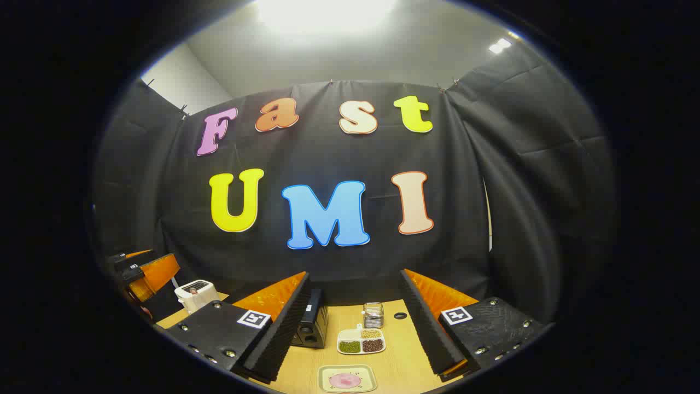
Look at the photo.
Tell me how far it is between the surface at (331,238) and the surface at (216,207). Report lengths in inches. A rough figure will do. Roughly 23 inches in a straight line.
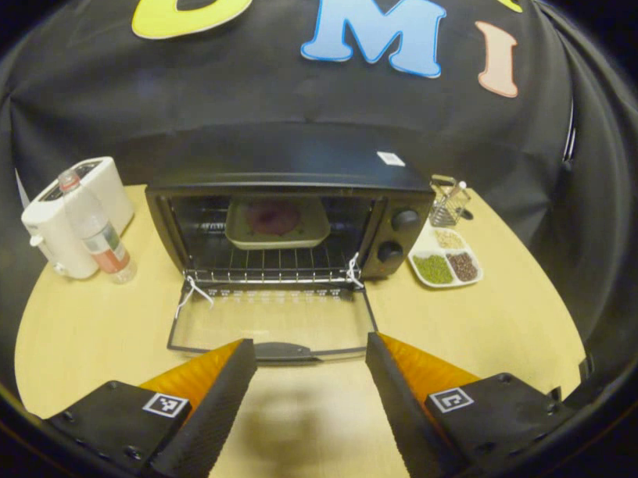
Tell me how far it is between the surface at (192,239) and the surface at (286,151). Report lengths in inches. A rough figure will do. Roughly 8 inches in a straight line.
